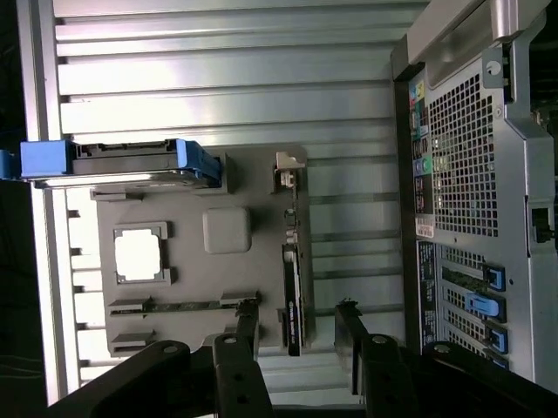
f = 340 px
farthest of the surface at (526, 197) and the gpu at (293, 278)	gpu at (293, 278)
